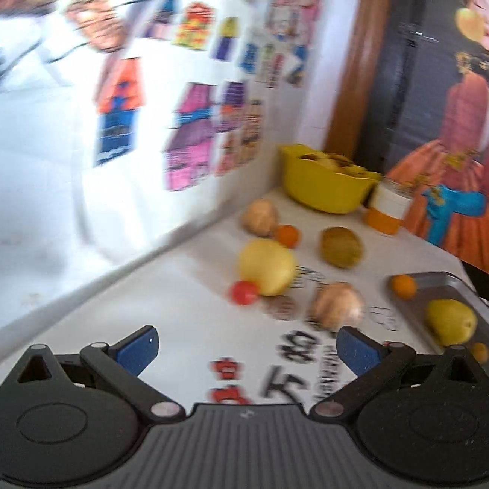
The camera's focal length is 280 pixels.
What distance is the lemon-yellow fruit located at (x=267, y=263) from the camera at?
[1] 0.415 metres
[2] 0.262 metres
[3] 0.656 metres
2
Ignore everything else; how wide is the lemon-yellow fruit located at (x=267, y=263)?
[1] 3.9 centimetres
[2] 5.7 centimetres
2
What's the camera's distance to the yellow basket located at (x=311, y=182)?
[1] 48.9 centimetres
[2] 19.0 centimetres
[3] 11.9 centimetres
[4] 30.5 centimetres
1
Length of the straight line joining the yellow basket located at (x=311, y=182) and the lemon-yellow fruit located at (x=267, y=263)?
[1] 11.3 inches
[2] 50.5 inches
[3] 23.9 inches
1
